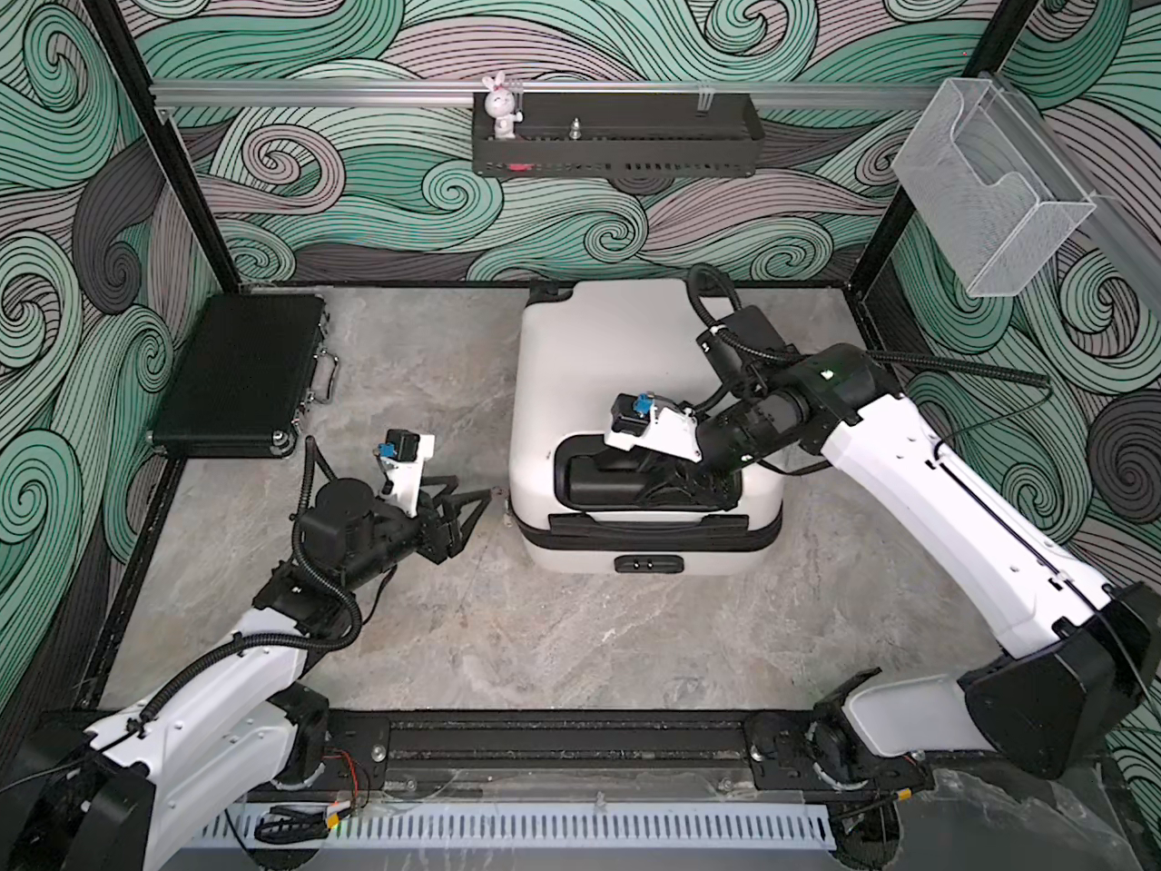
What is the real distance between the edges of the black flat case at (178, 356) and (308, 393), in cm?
23.2
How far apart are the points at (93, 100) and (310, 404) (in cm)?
51.4
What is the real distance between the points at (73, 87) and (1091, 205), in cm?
122.4
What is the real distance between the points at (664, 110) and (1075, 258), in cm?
54.6
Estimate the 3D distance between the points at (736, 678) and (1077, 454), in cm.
49.8
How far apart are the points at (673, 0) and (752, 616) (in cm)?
81.9
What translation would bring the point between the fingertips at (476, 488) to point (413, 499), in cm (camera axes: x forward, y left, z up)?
-8.8, 6.3, 0.8
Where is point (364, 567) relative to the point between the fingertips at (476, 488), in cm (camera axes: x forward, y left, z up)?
-12.5, 10.8, -5.3
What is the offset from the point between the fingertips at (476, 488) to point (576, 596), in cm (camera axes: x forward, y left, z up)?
6.1, -12.9, -15.7
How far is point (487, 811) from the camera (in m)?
0.714
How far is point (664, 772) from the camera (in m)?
0.737
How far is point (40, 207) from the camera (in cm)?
77.5
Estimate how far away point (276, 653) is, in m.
0.560
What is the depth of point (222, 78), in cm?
97.0
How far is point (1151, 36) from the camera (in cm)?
71.1
